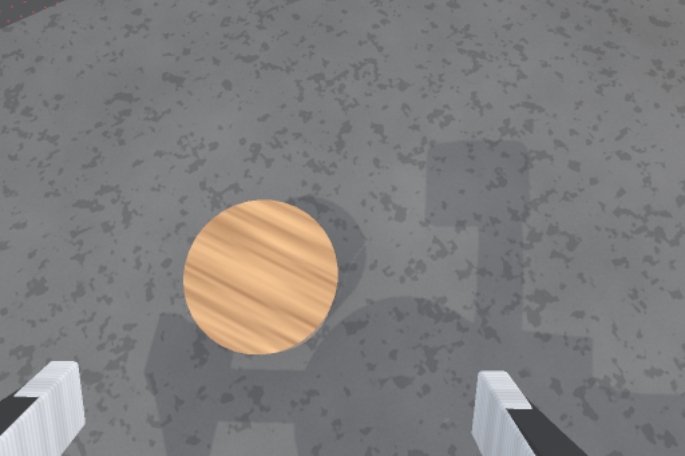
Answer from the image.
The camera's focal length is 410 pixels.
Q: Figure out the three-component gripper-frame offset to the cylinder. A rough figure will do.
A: Left: 1 cm, then up: 3 cm, then forward: 2 cm
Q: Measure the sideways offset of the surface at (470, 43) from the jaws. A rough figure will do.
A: Right: 8 cm
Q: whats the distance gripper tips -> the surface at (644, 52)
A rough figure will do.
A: 21 cm
